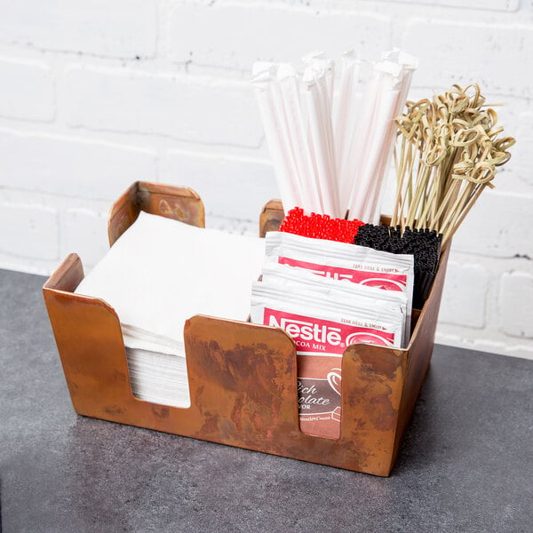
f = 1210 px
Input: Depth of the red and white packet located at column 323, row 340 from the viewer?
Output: 77.3 cm
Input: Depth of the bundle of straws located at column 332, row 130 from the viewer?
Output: 83.3 cm
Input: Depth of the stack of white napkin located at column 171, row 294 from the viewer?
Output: 84.1 cm
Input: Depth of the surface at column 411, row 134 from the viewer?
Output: 80.8 cm
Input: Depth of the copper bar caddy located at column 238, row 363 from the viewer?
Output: 79.0 cm
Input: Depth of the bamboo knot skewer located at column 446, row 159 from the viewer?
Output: 80.7 cm
